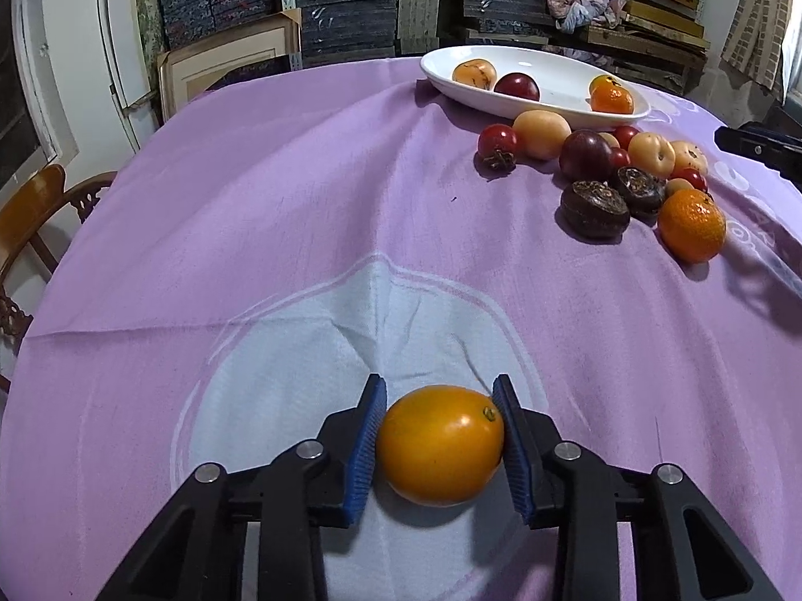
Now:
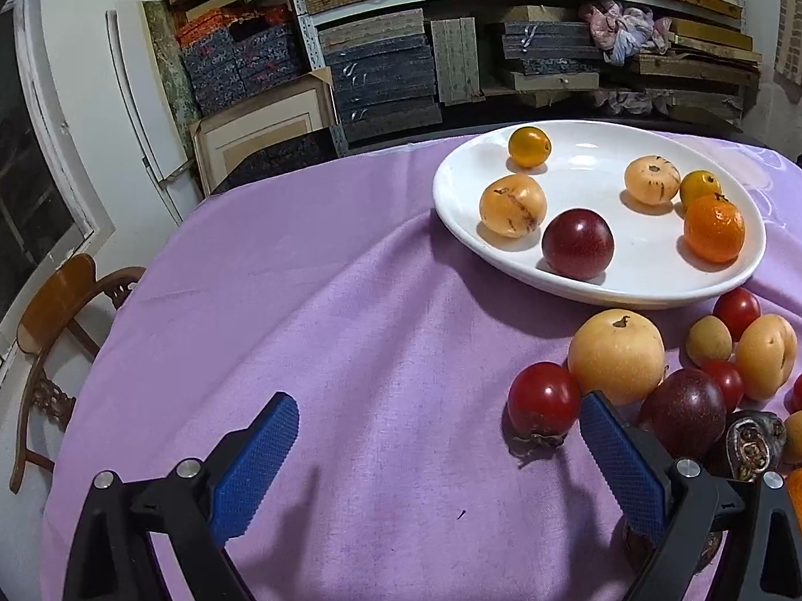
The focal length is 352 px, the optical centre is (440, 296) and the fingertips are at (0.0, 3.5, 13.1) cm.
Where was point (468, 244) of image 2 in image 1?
[445, 89]
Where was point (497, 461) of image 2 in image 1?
[472, 177]
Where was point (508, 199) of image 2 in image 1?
[473, 68]
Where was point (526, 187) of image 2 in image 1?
[485, 64]
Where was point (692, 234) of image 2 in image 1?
[596, 101]
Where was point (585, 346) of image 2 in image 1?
[522, 120]
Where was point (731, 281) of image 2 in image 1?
[618, 114]
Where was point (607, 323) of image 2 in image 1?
[534, 112]
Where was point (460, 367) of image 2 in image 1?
[444, 144]
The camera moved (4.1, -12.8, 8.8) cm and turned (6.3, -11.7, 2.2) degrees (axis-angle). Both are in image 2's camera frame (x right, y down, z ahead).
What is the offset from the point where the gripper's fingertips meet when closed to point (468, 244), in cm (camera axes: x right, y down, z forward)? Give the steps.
In image 1: (445, 89)
Lens distortion: too large to triangulate
Estimated depth ≈ 19.3 cm
Right of the camera = (x - centre x) × depth / focal length = (468 - 440) × 19.3 / 352 = 1.5 cm
Down from the camera = (y - centre y) × depth / focal length = (244 - 296) × 19.3 / 352 = -2.9 cm
From the fingertips = (right, down, depth) - fingertips = (1.5, -2.9, 19.3) - (0.0, 3.5, 13.1) = (1.5, -6.4, 6.2) cm
Between the fingers? no
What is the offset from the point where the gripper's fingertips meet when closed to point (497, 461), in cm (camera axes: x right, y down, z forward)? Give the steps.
In image 1: (472, 177)
Lens distortion: too large to triangulate
Estimated depth ≈ 14.0 cm
Right of the camera ≈ 2.5 cm
Down from the camera ≈ 7.2 cm
From the fingertips = (right, down, depth) - fingertips = (2.5, 7.2, 14.0) - (0.0, 3.5, 13.1) = (2.5, 3.7, 0.9) cm
Between the fingers? no
